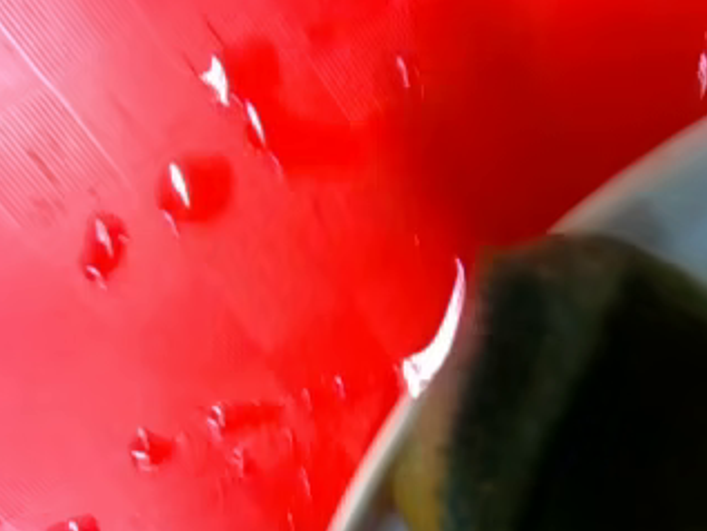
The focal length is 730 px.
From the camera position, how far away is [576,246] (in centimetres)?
8.7

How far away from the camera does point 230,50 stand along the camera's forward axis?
87mm

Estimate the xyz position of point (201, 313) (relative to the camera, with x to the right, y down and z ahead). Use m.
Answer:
(-0.018, 0.006, 0.092)

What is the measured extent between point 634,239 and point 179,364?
0.058 m

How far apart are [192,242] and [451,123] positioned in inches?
1.32

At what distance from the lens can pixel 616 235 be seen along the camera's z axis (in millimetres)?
86

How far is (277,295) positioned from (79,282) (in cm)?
2.2

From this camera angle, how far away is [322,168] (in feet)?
0.292

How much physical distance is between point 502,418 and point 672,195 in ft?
0.116

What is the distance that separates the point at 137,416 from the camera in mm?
94

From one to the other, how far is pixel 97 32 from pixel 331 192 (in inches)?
1.17

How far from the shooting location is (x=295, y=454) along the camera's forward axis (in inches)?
3.72

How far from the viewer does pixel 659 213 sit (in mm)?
86

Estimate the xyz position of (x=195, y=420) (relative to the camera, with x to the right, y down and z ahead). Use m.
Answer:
(-0.019, 0.019, 0.094)

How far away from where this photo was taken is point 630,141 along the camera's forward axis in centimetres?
8.8

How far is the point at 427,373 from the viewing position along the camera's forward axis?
0.303ft

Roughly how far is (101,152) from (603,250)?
0.059 meters

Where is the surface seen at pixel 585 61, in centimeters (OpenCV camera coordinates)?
(2.9, -2.5, 8.7)
